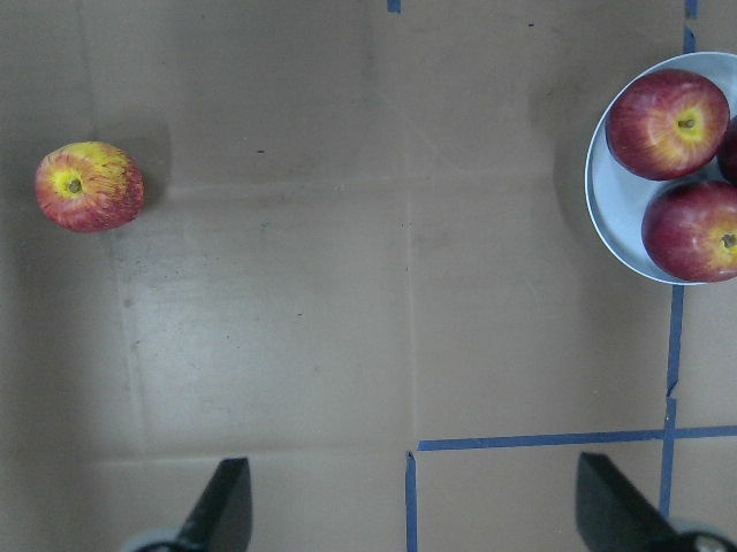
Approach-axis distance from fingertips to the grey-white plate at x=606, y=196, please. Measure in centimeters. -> 29.2
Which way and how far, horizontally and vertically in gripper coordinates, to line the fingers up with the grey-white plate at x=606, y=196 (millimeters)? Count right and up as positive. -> [180, 92]
